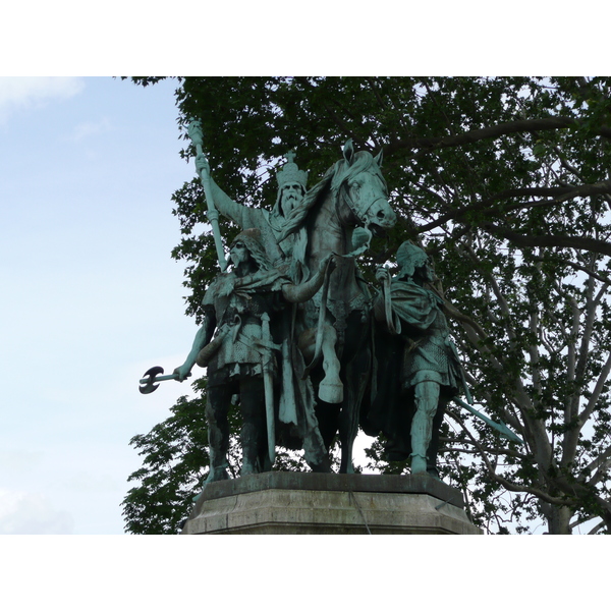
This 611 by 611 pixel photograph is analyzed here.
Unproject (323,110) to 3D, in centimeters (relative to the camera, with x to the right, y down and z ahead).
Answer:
(27, -297, 1775)

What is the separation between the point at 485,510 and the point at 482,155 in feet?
20.9

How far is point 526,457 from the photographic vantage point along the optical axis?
20.4 meters

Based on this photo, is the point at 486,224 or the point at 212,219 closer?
the point at 212,219

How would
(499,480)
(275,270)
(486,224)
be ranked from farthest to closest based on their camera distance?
(499,480) → (486,224) → (275,270)

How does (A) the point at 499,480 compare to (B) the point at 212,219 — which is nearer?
(B) the point at 212,219

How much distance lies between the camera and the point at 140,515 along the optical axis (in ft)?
66.4

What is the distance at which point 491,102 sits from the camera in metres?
17.9

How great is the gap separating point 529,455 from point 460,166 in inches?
210

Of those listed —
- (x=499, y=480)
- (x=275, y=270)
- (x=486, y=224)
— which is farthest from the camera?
(x=499, y=480)

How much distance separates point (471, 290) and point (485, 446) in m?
2.88

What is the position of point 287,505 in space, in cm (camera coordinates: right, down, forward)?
(-14, 156, 908)

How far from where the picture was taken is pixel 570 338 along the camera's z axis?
2128 cm

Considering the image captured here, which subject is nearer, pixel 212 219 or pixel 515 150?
pixel 212 219

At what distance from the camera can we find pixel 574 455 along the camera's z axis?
20.3 meters

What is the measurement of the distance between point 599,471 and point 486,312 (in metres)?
3.52

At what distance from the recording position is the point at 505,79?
1803 centimetres

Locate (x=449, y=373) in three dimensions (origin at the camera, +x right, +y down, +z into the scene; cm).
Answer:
(128, 60, 1038)

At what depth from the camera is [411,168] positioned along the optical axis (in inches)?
770

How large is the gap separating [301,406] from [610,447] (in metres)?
11.6

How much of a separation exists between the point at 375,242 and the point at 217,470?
9.53 metres

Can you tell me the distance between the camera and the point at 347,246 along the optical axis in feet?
33.1

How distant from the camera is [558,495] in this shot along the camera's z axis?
63.4 feet
